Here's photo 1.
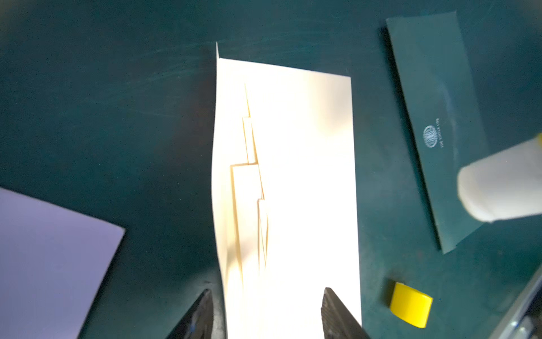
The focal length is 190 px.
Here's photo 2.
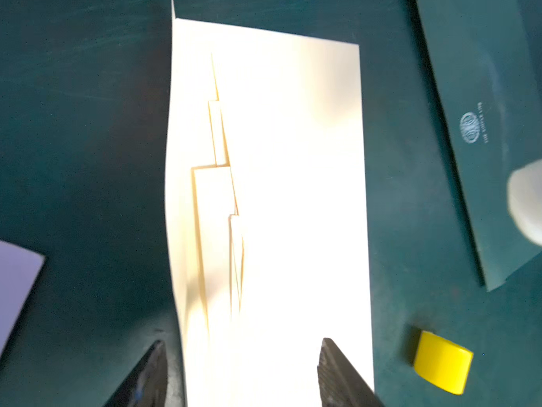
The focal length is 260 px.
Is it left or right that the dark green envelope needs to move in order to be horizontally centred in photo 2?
Left
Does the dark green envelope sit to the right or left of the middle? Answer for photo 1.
Right
